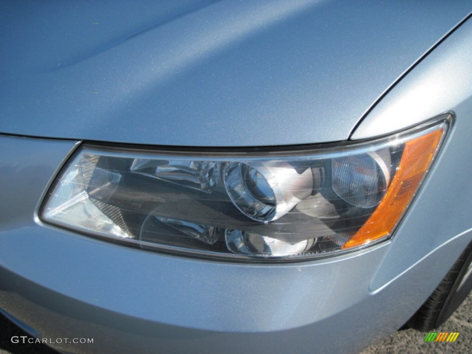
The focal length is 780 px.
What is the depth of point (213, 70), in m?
1.114
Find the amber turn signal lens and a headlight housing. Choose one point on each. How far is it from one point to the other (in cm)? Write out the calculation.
Amber turn signal lens: at (399, 190), depth ~ 107.8 cm
Headlight housing: at (247, 196), depth ~ 108.4 cm
Offset in the image plane ~ 21.1 cm
Depth offset = 108.4 - 107.8 = 0.6 cm
Total distance = sqrt(offset in the image plane**2 + depth offset**2) = sqrt(21.1**2 + 0.6**2) = 21.1 cm
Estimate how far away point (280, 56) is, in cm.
111.4
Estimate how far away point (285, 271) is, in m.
1.058
